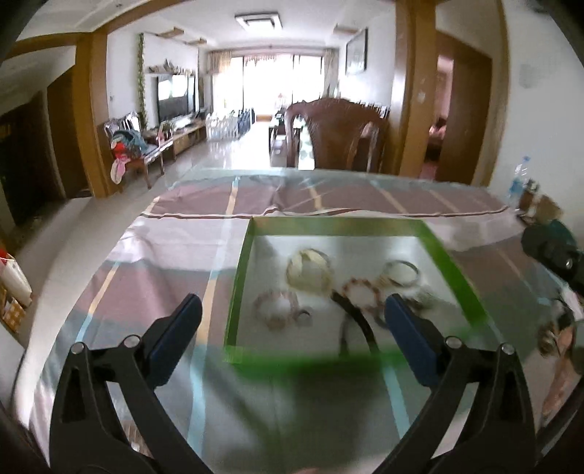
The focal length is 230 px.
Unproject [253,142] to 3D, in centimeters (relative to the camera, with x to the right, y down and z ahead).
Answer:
(-76.4, -172.8, 409.2)

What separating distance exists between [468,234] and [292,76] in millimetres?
5805

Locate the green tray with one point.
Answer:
[239,288]

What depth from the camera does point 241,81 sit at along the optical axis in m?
4.676

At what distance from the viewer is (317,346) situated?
8.99 inches

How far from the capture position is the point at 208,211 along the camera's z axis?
1.507 ft

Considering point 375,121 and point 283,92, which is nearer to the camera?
point 375,121

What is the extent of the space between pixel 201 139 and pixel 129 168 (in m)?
2.348

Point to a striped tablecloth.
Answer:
[164, 263]

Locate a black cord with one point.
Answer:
(356, 319)

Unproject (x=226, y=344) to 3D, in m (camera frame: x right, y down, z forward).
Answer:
(-0.053, 0.091, 0.159)

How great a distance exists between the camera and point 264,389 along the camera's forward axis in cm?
18.4

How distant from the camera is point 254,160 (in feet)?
10.485

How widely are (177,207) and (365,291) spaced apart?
43.0cm

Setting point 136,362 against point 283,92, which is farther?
point 283,92

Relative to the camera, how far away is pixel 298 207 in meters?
0.478

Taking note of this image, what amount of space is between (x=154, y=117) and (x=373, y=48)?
12.297ft

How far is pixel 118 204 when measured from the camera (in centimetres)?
207.4

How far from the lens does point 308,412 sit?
165 mm

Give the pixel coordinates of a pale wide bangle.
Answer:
(309, 274)

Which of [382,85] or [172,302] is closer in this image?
[172,302]
